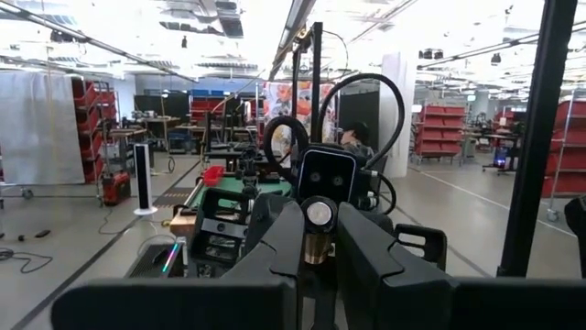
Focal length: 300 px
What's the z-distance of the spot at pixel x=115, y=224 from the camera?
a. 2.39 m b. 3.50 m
b. 3.50 m
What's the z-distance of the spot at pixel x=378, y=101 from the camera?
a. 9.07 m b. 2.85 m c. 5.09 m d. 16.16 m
c. 5.09 m
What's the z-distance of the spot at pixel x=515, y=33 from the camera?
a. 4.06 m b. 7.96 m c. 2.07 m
a. 4.06 m
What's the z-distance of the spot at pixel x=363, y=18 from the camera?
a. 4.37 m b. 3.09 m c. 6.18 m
a. 4.37 m
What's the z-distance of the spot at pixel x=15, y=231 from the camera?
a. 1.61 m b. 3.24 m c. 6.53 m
b. 3.24 m
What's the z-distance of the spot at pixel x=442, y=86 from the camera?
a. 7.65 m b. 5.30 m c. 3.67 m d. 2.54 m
b. 5.30 m
